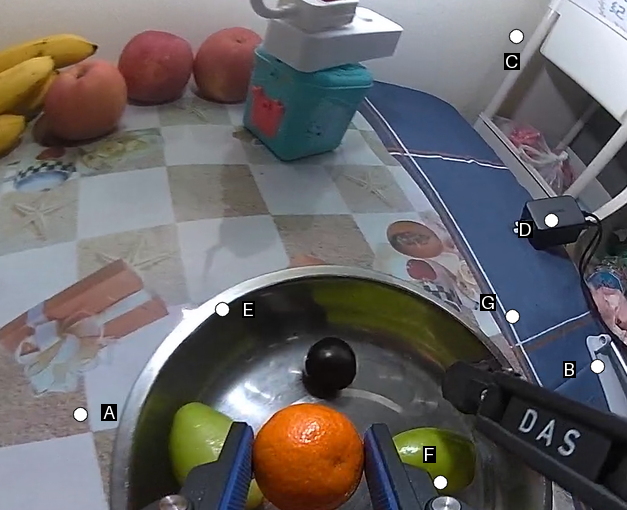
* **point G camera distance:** 29.1 centimetres
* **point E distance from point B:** 35.7 centimetres
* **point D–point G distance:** 13.9 centimetres
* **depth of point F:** 15.5 centimetres
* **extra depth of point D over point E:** 17.4 centimetres
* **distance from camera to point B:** 29.5 centimetres
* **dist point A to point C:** 71.2 centimetres
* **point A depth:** 15.3 centimetres
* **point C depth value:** 49.0 centimetres
